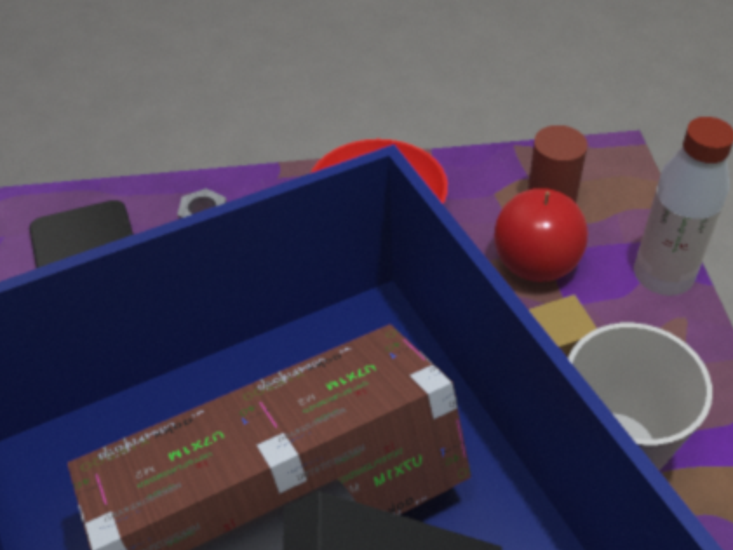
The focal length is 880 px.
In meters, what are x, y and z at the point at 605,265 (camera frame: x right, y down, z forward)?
(0.177, -0.007, 0.639)

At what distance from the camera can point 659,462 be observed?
1.570 feet

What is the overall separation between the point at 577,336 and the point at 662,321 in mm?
88

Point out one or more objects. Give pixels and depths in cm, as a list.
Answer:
- cup (646, 383): 52.4 cm

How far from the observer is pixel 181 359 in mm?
587

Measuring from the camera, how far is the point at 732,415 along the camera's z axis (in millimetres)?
549

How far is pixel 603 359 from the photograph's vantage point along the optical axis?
1.694ft

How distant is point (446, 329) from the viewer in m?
0.568

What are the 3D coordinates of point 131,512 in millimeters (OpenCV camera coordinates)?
(-111, 113, 429)

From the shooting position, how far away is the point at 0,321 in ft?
1.632

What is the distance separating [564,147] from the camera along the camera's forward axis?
2.089 feet

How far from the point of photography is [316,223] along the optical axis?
55.8 cm
